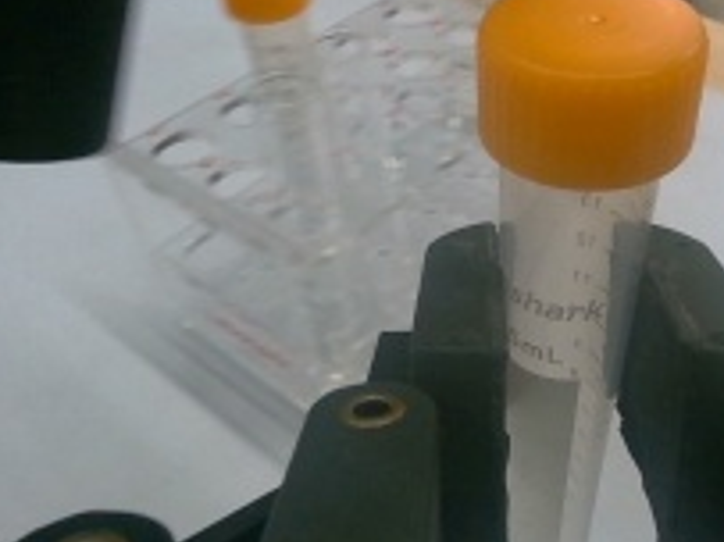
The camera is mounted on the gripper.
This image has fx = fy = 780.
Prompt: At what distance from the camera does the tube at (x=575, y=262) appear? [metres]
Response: About 0.072 metres.

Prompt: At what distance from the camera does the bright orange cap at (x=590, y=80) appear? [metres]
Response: About 0.059 metres.

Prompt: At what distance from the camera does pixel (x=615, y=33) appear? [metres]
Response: About 0.063 metres.

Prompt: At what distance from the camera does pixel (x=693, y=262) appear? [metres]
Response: About 0.084 metres.

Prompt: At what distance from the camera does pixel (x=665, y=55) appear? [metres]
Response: About 0.061 metres.

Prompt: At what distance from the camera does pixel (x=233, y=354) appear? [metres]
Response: About 0.263 metres.

